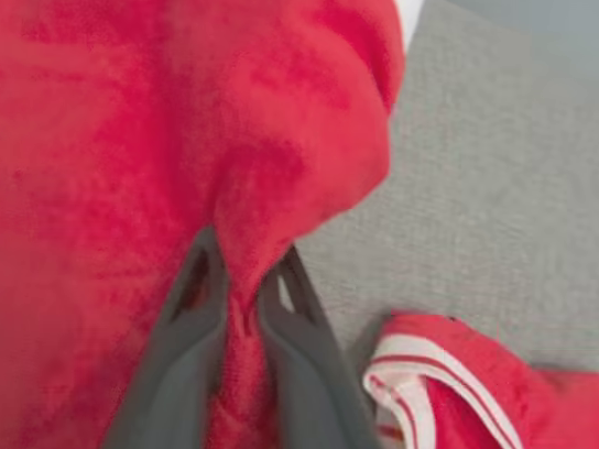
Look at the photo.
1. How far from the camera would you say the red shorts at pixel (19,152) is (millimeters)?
About 147 mm
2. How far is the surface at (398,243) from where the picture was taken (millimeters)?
About 243 mm
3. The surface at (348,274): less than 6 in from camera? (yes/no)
No
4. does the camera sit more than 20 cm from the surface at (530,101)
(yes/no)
Yes
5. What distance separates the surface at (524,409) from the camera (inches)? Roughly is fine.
About 9 in
